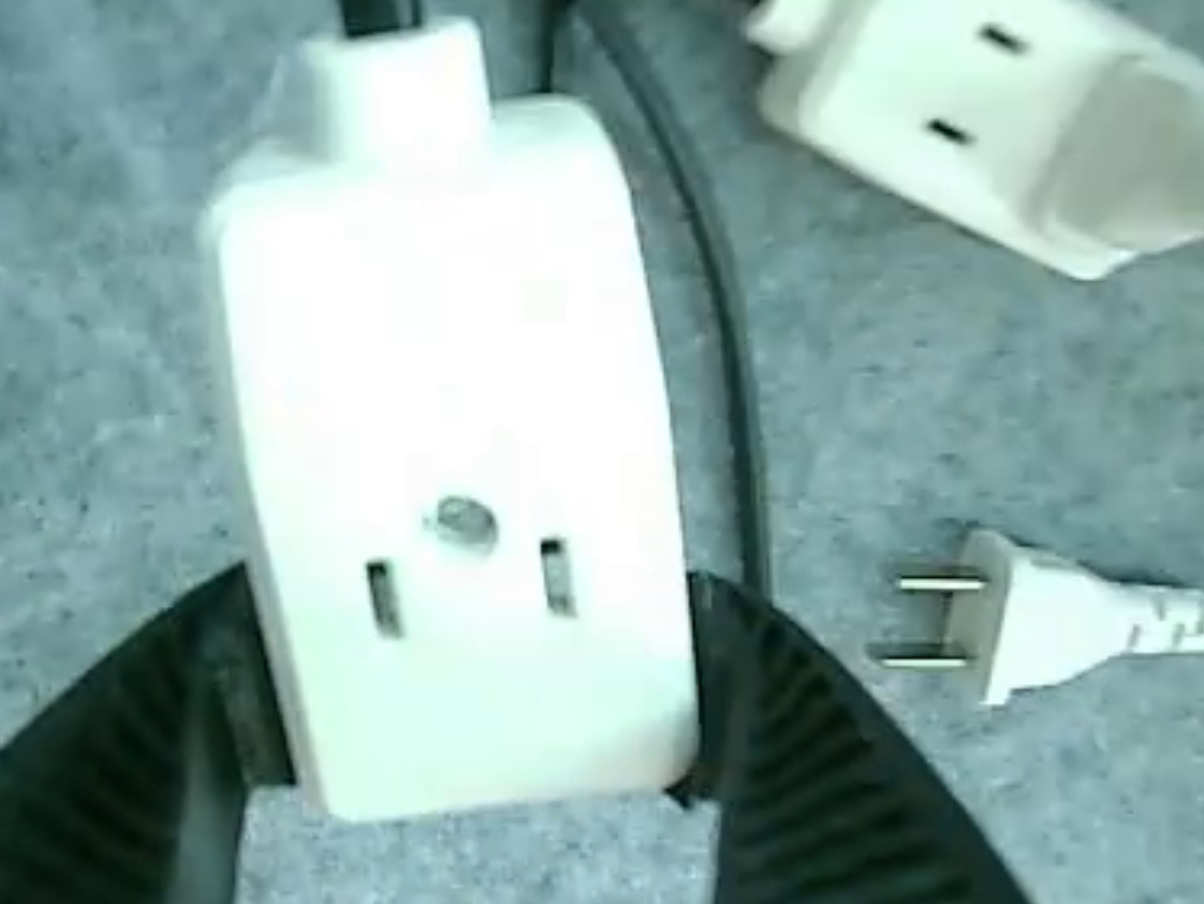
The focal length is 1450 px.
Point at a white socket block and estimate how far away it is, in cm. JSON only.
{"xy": [445, 452], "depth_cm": 10.3}
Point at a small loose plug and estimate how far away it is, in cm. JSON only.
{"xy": [1034, 616], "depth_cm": 20.9}
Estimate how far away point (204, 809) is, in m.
0.10
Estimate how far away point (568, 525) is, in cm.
10.5
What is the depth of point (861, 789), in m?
0.10
